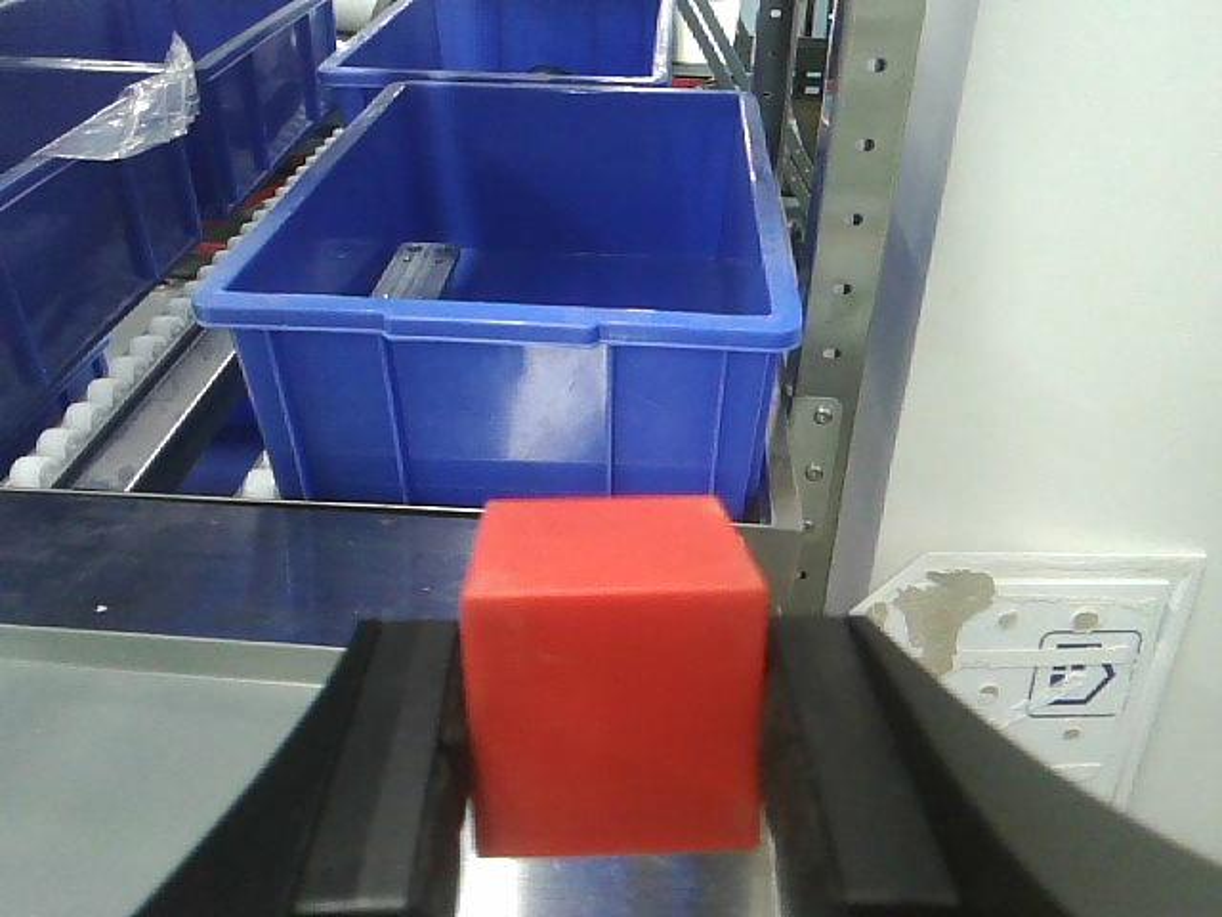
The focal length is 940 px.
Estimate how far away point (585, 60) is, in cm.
130.7
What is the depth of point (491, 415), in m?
0.57
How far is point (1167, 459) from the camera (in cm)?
79.6
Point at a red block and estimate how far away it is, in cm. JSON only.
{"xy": [615, 669], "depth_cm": 10.3}
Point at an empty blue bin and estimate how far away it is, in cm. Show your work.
Pixel: (518, 365)
Edges: (203, 283), (801, 304)
Span in the image = √((801 - 203)² + (304 - 283)²) = 598 px
Actual span ≈ 34.4 cm
Distance from the camera = focal length · actual span / span in the image = 940 · 34.4 / 598 = 54.1 cm
